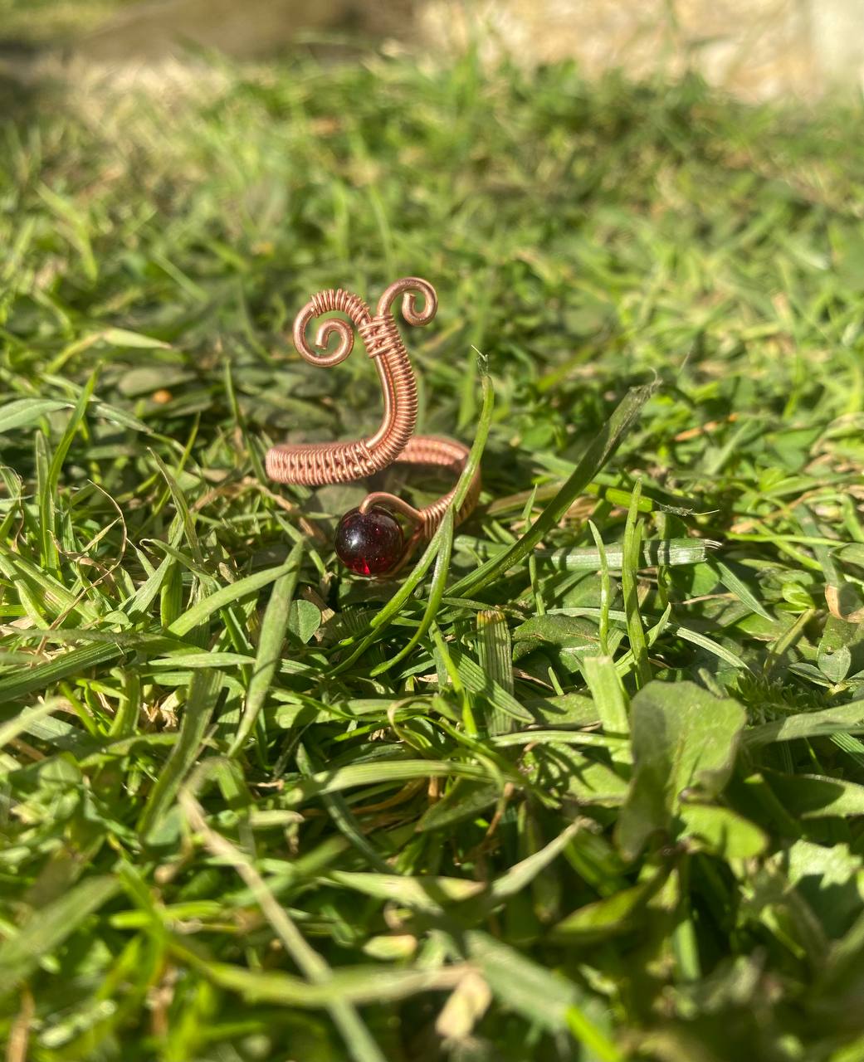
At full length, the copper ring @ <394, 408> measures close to 2.7 cm.
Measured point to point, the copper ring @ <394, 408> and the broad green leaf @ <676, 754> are 4.4 cm apart.
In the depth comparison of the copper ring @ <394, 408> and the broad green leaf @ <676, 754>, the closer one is the broad green leaf.
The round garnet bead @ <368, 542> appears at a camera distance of 12.9 cm.
